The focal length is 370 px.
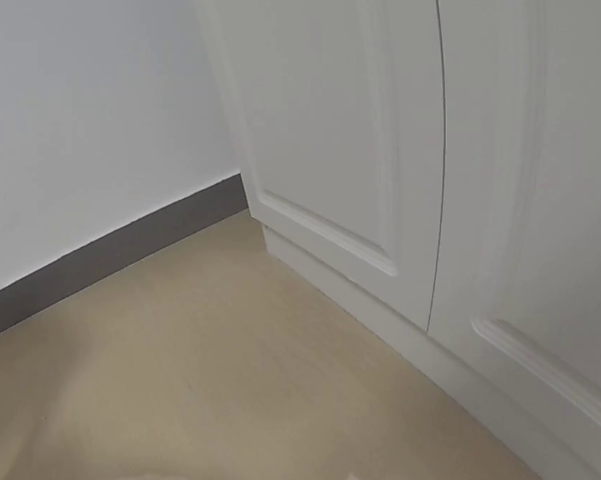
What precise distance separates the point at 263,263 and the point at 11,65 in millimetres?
608

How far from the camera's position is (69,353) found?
21.54 inches

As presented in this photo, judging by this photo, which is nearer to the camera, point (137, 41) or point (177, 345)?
point (177, 345)

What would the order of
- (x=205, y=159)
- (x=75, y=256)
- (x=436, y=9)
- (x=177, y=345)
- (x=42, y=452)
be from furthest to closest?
(x=205, y=159), (x=75, y=256), (x=177, y=345), (x=42, y=452), (x=436, y=9)

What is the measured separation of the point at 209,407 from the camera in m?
0.438

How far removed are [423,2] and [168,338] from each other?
0.548 meters

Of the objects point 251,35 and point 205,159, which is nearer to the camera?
point 251,35

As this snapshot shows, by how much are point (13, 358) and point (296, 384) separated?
0.563 meters

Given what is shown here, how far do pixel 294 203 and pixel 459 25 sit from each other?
0.346m

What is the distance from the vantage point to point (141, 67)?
2.158ft

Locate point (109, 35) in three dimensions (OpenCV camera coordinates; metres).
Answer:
(-0.333, -0.405, 0.600)

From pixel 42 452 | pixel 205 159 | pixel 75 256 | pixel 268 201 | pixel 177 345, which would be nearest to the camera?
pixel 42 452

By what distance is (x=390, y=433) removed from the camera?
39.1 centimetres

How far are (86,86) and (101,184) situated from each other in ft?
0.658

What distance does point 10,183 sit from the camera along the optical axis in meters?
0.566

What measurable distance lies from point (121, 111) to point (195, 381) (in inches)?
21.20

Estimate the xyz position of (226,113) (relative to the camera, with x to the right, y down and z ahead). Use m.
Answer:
(-0.113, -0.209, 0.587)

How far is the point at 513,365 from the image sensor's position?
1.000 feet

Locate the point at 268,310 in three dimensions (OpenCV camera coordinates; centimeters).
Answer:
(-4.9, 11.5, 59.6)

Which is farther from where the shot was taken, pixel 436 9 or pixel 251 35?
pixel 251 35

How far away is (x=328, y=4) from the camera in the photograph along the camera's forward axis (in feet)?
1.048

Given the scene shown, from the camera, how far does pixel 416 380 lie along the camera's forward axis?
1.476ft

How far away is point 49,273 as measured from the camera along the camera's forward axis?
0.666 m
